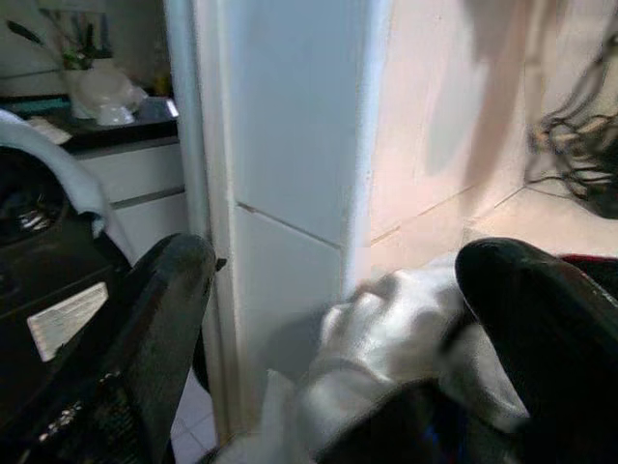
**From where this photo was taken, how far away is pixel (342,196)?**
27.5 cm

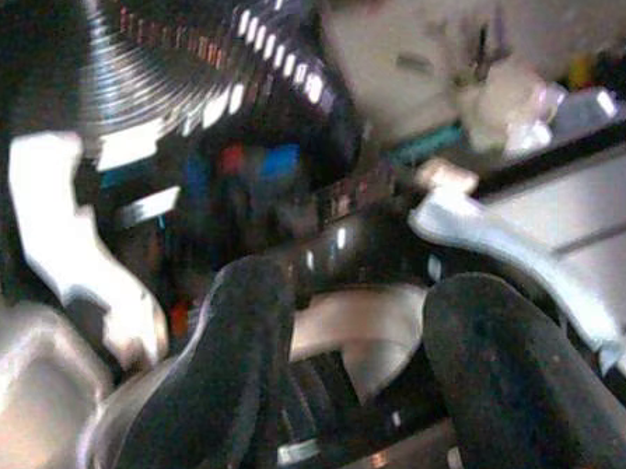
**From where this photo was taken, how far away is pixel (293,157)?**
64.7 cm

